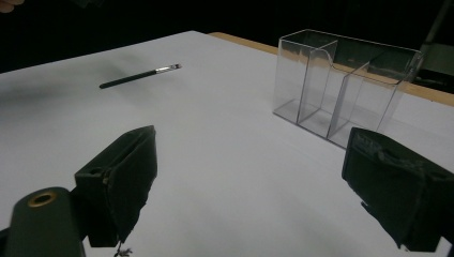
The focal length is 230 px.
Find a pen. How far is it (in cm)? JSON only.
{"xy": [166, 69], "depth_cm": 44.7}
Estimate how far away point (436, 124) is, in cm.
29.6
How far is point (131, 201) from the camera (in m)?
0.07
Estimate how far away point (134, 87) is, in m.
0.40
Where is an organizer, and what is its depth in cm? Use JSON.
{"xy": [344, 75], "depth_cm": 22.5}
